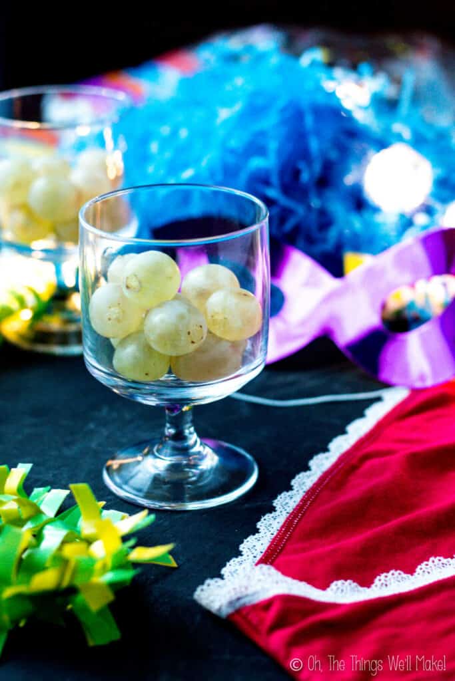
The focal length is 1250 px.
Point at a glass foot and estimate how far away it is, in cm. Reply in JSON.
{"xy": [180, 475], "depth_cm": 44.5}
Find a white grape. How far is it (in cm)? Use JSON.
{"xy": [209, 360], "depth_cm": 41.1}
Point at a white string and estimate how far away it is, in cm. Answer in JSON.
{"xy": [312, 400], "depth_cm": 50.4}
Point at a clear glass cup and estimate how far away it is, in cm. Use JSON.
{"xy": [177, 326], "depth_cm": 39.9}
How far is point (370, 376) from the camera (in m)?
0.526
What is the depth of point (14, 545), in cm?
37.5
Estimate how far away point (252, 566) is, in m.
0.397
